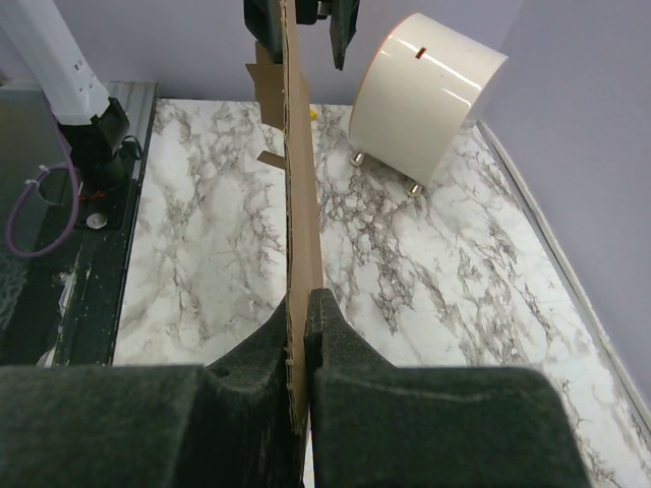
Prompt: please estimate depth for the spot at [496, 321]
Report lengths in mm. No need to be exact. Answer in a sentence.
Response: In this image, the depth of the spot at [496, 321] is roughly 620 millimetres.

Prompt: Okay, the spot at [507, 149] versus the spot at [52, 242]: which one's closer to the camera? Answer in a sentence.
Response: Between the spot at [507, 149] and the spot at [52, 242], the one that comes first in depth is the spot at [52, 242].

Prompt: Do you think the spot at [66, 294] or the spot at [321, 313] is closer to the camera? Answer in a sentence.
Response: Weighing the spot at [66, 294] against the spot at [321, 313] for camera distance, the nearer is the spot at [321, 313].

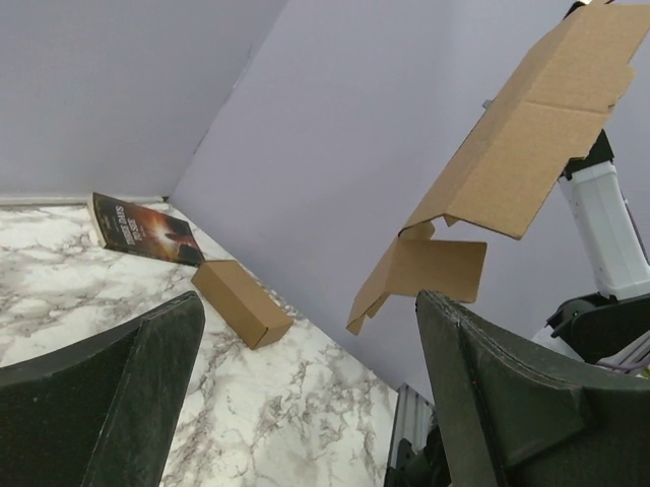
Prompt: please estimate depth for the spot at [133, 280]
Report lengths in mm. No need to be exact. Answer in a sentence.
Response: In this image, the depth of the spot at [133, 280] is roughly 639 millimetres.

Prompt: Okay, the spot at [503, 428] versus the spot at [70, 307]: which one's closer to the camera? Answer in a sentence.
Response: Between the spot at [503, 428] and the spot at [70, 307], the one that comes first in depth is the spot at [503, 428].

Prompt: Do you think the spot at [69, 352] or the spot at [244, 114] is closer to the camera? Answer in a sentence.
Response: Weighing the spot at [69, 352] against the spot at [244, 114] for camera distance, the nearer is the spot at [69, 352].

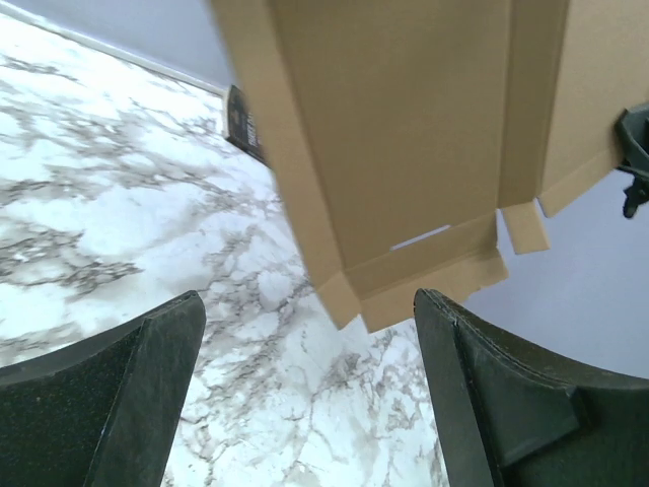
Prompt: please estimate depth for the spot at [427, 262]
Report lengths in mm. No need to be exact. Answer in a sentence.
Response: In this image, the depth of the spot at [427, 262] is roughly 307 millimetres.

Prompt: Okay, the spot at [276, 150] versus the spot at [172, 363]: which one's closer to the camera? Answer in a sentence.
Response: Between the spot at [276, 150] and the spot at [172, 363], the one that comes first in depth is the spot at [172, 363].

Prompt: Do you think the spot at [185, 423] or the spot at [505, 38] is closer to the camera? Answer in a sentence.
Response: Weighing the spot at [185, 423] against the spot at [505, 38] for camera distance, the nearer is the spot at [505, 38].

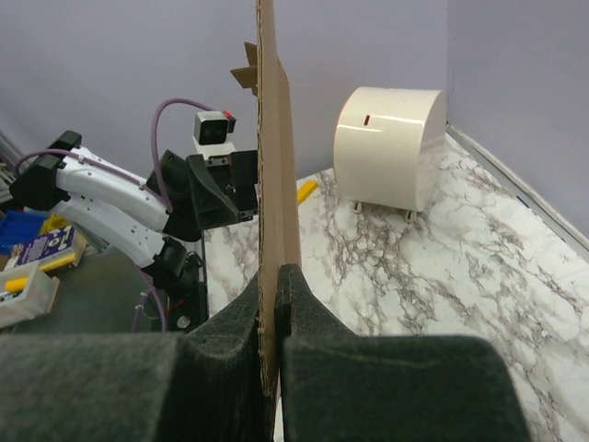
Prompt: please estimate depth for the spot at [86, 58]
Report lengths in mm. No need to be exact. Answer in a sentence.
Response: In this image, the depth of the spot at [86, 58] is roughly 731 millimetres.

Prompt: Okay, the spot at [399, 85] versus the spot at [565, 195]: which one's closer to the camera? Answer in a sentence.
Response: Between the spot at [399, 85] and the spot at [565, 195], the one that comes first in depth is the spot at [565, 195].

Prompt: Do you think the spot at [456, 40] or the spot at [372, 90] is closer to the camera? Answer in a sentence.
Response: Weighing the spot at [456, 40] against the spot at [372, 90] for camera distance, the nearer is the spot at [372, 90].

